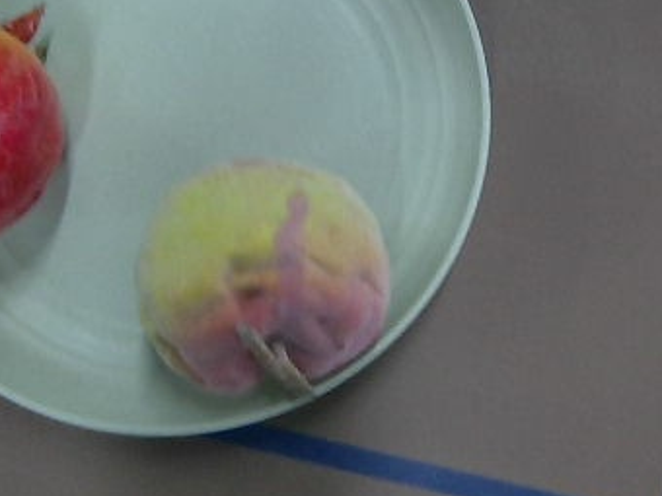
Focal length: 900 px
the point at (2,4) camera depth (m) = 0.34
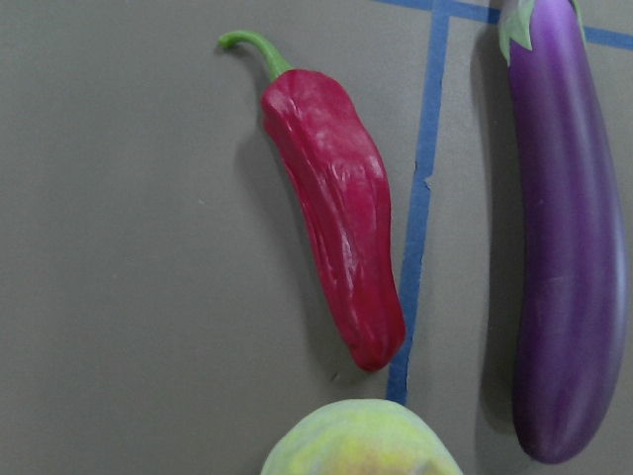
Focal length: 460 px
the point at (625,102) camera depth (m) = 0.25
